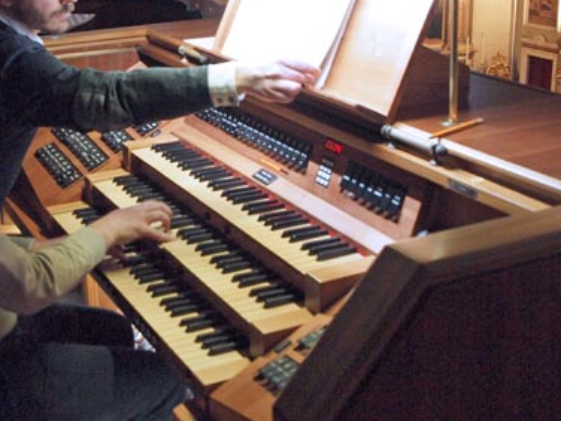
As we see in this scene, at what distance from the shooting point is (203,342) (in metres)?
2.30

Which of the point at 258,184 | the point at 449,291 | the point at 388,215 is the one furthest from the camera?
the point at 258,184

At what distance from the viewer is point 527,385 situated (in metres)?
1.73

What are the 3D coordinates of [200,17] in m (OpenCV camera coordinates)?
(-0.46, -1.12, 5.65)

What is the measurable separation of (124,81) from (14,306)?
783 millimetres

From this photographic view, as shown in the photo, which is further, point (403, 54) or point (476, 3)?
point (476, 3)

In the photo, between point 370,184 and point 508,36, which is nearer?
point 370,184

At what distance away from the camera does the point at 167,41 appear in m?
3.52

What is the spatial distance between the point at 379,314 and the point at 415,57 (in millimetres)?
957

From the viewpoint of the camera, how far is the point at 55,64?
245 cm

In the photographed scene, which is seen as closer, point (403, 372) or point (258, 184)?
point (403, 372)

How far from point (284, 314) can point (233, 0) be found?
3.83 feet

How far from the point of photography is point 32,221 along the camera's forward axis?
3.37m

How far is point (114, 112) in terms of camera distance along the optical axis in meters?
2.39

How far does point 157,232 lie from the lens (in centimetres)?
234

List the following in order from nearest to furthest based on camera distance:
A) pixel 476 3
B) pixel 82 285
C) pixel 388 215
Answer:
pixel 388 215 < pixel 82 285 < pixel 476 3

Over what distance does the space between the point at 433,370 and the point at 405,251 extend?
8.2 inches

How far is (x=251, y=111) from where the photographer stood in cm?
300

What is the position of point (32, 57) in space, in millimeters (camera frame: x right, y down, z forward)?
(-630, -389, 2439)

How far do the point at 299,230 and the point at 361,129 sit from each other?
0.30 m

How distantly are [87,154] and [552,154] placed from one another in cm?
176

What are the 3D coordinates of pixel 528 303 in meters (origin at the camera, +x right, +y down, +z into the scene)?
(0.41, 0.15, 1.67)
